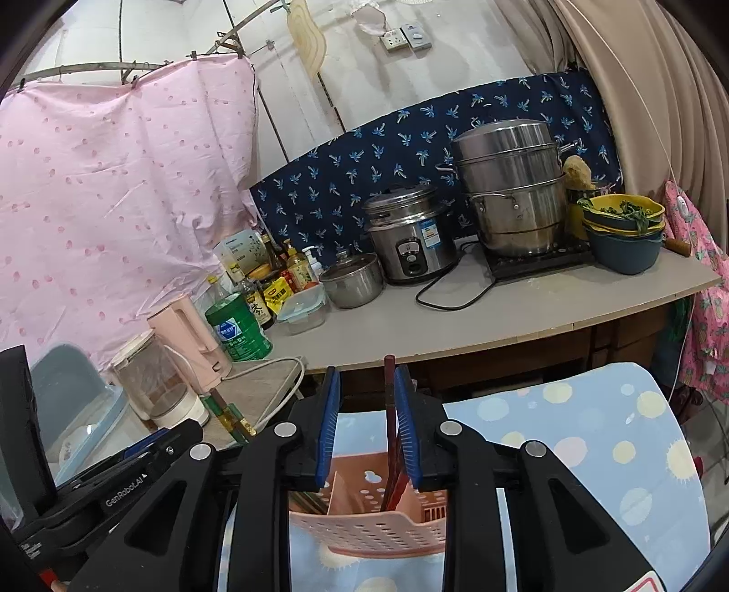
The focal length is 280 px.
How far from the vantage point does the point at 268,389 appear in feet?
1.786

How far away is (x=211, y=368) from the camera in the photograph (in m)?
0.628

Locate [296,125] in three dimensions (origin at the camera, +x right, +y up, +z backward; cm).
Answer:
(-29.7, 76.5, -99.4)

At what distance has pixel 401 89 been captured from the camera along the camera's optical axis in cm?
83.4

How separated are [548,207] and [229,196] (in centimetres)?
106.2

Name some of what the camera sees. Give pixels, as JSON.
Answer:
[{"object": "dark red chopstick", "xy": [390, 410]}]

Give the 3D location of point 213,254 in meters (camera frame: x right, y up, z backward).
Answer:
(-0.580, 0.197, -0.951)

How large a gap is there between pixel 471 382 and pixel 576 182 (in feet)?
2.042

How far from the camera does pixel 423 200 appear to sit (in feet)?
2.363

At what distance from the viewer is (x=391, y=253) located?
0.779 meters

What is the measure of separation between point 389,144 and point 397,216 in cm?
34.8

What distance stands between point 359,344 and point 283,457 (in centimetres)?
57.2

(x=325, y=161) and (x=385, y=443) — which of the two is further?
(x=325, y=161)

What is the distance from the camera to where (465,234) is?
979 millimetres

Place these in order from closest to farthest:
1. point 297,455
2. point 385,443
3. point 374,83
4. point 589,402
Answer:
point 297,455
point 589,402
point 385,443
point 374,83

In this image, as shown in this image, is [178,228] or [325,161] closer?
[178,228]

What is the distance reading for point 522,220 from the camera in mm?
546

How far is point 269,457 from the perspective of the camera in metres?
0.062
